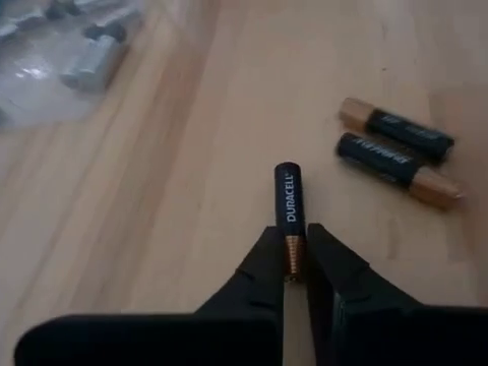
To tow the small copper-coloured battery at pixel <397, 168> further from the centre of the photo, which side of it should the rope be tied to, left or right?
right
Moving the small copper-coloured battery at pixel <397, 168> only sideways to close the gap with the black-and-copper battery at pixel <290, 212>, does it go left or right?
left
